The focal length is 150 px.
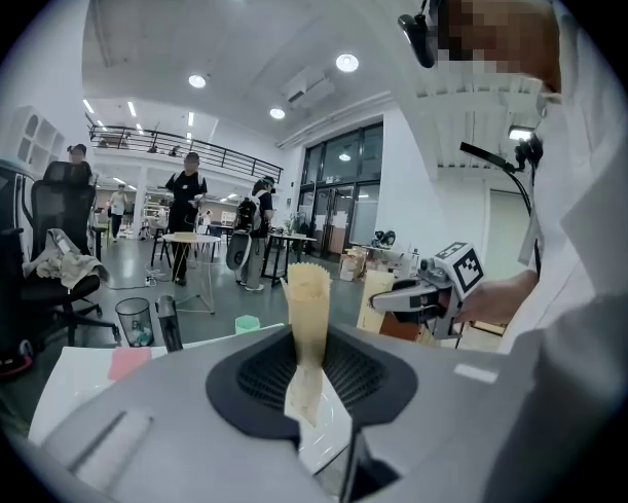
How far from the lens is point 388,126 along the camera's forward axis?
321.7 centimetres

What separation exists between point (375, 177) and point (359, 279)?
9.167ft

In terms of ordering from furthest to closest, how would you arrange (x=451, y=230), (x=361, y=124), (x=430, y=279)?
(x=361, y=124) → (x=451, y=230) → (x=430, y=279)

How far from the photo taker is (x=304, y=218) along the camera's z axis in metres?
5.973

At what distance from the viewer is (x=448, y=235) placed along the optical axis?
8.335ft

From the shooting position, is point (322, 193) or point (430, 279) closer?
point (430, 279)

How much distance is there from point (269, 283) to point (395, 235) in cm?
256.1

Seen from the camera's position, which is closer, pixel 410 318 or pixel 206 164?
pixel 410 318

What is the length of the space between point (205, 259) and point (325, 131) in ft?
18.301

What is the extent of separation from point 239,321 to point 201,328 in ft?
3.305

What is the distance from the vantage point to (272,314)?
1.455 m

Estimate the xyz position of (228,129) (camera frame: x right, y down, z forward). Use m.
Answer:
(-3.347, -4.870, 4.697)

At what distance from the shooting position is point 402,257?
2.840m

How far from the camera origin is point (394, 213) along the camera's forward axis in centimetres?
329.4

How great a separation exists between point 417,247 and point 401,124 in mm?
3092

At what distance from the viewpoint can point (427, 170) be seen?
2.395 m

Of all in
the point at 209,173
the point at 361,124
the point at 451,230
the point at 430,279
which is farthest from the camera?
the point at 209,173

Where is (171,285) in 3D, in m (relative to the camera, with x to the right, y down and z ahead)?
(-1.722, 0.417, 1.446)

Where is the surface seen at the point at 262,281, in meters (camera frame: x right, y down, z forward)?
(-0.782, 0.457, 2.272)

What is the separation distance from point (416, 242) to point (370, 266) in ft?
3.711

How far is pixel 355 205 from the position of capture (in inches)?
176.71

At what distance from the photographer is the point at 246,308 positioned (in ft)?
4.777

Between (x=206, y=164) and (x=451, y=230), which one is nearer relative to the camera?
(x=451, y=230)
